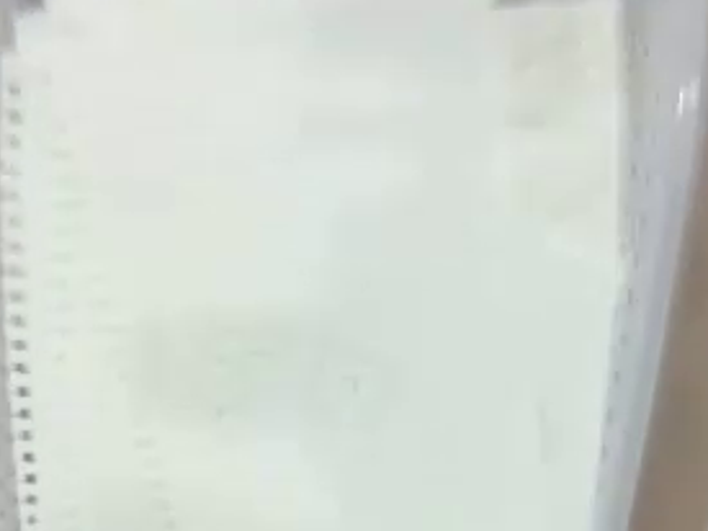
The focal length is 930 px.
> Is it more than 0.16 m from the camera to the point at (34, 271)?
yes
